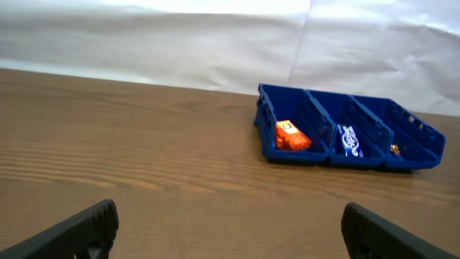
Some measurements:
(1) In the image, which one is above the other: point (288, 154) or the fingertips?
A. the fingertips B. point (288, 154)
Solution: B. point (288, 154)
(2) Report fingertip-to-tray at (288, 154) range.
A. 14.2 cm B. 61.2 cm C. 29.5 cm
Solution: C. 29.5 cm
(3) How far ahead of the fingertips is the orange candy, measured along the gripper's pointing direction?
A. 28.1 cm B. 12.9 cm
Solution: A. 28.1 cm
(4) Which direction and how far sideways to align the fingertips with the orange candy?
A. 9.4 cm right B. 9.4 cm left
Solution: A. 9.4 cm right
